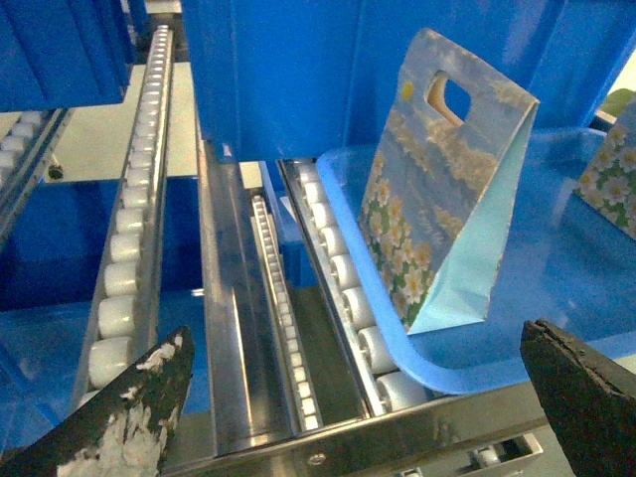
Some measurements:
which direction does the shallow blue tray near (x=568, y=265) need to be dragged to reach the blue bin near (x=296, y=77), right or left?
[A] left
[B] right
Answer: [A]
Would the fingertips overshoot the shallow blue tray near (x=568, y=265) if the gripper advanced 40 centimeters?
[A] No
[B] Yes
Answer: [B]
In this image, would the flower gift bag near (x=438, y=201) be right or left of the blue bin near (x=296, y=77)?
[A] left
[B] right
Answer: [B]
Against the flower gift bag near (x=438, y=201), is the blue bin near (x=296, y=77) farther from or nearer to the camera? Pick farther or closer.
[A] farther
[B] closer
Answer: [A]
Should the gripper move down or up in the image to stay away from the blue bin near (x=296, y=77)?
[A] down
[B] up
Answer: [A]
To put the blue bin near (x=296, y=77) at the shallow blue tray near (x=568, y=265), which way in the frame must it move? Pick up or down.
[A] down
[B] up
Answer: [A]
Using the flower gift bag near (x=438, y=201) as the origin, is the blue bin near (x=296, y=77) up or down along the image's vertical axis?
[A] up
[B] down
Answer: [A]
